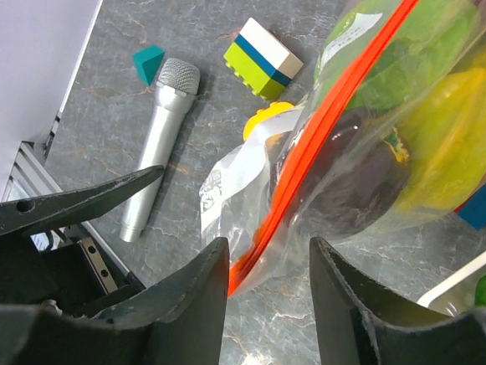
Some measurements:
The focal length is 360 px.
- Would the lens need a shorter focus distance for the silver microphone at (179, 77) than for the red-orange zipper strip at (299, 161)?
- no
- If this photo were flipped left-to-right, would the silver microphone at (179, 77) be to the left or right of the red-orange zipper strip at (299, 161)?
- right
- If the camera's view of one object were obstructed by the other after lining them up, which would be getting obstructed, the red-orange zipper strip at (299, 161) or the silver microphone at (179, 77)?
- the silver microphone
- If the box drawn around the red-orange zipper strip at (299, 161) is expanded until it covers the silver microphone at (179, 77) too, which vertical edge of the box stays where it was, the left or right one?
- right
